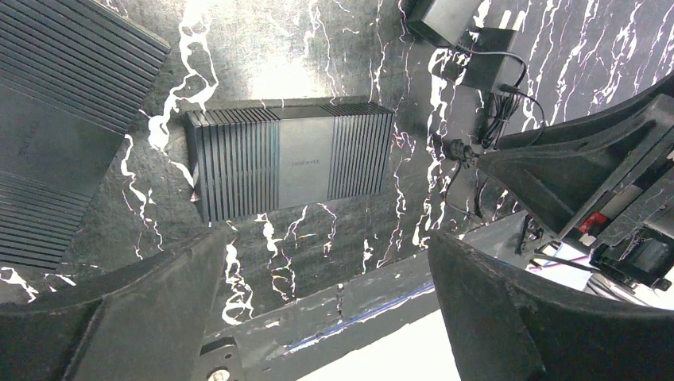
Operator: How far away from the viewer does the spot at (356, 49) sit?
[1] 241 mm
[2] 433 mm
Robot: 1
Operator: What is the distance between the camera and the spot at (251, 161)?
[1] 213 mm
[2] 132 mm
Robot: 1
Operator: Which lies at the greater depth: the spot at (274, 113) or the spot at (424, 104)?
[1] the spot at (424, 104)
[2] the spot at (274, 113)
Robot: 1
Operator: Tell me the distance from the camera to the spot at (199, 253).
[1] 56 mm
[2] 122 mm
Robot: 2
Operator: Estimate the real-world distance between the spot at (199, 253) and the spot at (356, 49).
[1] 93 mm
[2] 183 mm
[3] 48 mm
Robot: 2
